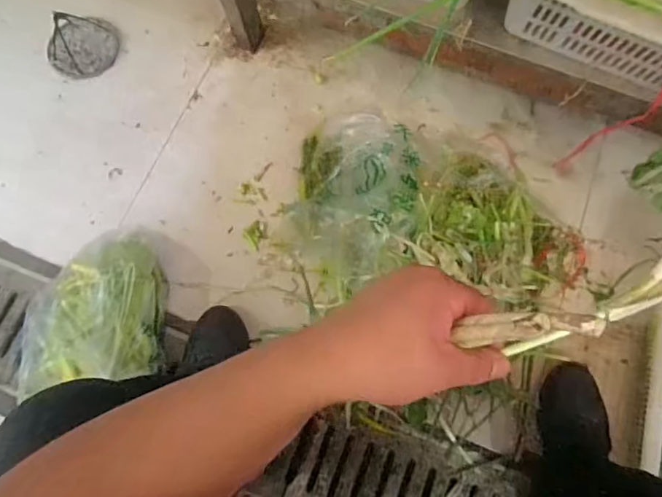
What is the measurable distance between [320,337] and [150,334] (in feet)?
2.016

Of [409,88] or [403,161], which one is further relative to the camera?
[409,88]

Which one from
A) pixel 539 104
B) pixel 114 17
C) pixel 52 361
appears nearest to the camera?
pixel 52 361

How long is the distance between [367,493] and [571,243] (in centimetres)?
55.6

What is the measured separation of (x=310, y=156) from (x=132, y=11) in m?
0.550

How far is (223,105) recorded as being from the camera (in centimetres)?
96.5

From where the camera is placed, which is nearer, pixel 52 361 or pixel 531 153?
pixel 52 361

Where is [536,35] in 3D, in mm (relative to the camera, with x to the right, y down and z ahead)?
(288, -299, 641)

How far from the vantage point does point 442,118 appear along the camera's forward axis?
0.944 m

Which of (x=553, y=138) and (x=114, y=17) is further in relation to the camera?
(x=114, y=17)

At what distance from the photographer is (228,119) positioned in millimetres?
959

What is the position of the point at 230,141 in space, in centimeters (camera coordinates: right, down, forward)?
(-19.5, -21.4, 95.0)

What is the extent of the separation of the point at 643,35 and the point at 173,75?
0.825 m

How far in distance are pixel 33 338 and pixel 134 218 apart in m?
0.254

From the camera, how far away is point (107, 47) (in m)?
0.995

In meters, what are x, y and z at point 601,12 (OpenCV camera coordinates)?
(0.315, -0.275, 0.527)

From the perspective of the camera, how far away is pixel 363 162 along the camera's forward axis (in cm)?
84.8

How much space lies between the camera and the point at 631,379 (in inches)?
33.12

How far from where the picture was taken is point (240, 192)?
92.6 cm

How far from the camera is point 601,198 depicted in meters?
0.907

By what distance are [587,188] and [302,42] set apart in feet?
2.111

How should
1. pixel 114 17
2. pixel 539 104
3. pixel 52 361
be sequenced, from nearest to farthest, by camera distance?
1. pixel 52 361
2. pixel 539 104
3. pixel 114 17

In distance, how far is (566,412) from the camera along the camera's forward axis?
813mm
